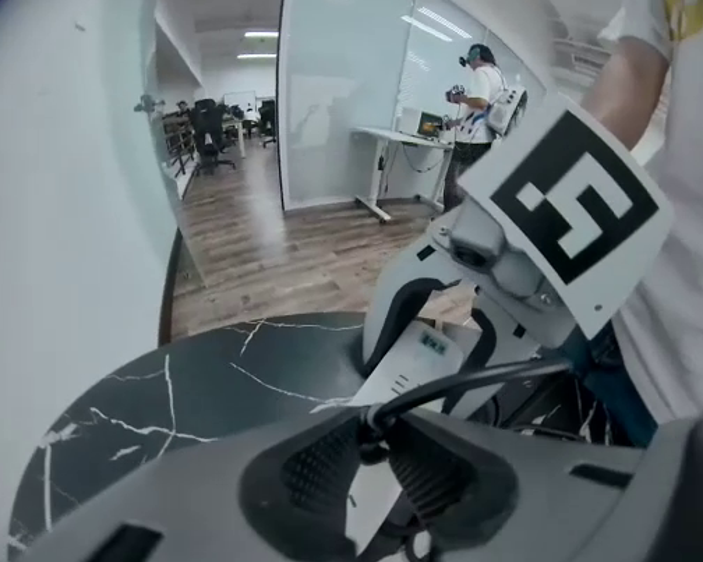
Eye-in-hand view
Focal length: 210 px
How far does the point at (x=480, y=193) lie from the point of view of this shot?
8.0 cm.

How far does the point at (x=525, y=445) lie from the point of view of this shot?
4.0 cm.

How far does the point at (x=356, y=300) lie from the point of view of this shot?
123.1 cm.

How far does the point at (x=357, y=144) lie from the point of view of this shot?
186.7 cm.

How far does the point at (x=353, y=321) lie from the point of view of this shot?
20.9 cm.

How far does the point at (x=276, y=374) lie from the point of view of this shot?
15.9 cm.

